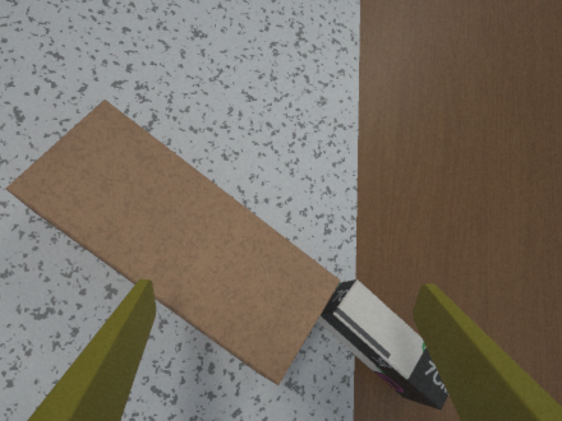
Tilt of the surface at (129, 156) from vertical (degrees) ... 90
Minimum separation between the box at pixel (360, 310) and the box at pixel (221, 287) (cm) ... 0.6
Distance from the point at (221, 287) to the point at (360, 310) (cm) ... 6.5
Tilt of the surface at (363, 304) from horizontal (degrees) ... 0
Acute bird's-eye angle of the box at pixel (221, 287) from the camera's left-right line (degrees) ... 34
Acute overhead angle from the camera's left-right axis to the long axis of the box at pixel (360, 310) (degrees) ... 39
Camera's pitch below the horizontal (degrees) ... 64
